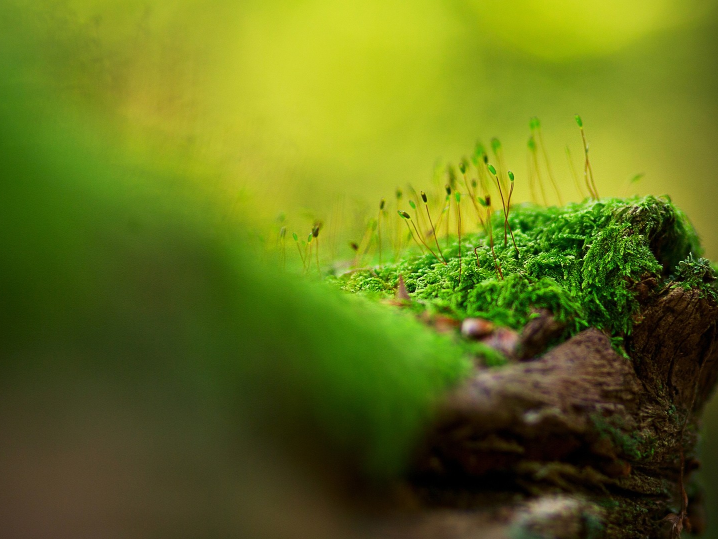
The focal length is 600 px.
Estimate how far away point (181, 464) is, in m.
0.137
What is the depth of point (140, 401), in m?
0.135
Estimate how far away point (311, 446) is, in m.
0.150
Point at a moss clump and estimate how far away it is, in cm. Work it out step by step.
Location: (555, 265)
Edge pixels: (342, 286), (699, 251)
Span in pixels = √((699 − 342)² + (286 − 251)²) = 359 px
Physical span ≈ 13.9 cm
Depth = focal length × physical span ÷ span in pixels = 600 × 13.9 ÷ 359 = 23.2 cm
